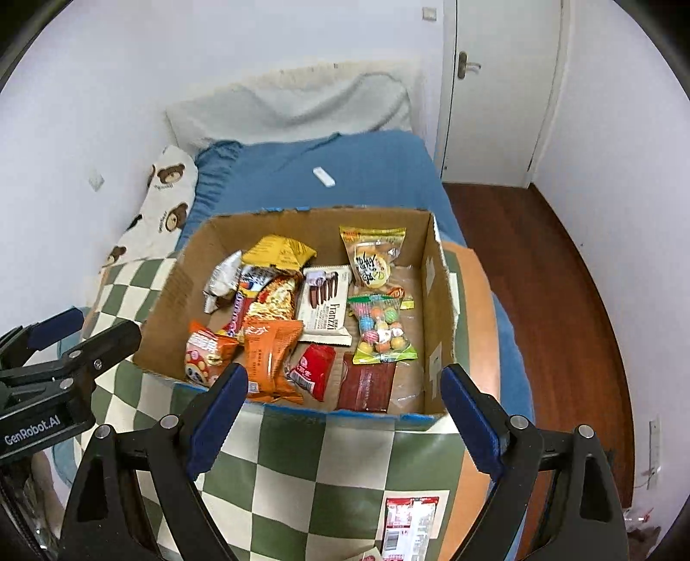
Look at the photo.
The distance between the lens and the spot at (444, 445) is 25.3 cm.
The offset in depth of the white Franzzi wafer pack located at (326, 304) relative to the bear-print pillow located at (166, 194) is -73.1 cm.
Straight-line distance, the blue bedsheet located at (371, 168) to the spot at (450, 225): 48.3 cm.
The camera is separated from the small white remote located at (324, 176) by 116.8 cm.
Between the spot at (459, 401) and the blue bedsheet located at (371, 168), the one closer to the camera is the spot at (459, 401).
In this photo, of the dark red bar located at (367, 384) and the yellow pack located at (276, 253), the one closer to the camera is the dark red bar.
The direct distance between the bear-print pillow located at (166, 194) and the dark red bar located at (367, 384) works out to 136.8 cm.
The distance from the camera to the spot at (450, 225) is 93.9 cm.
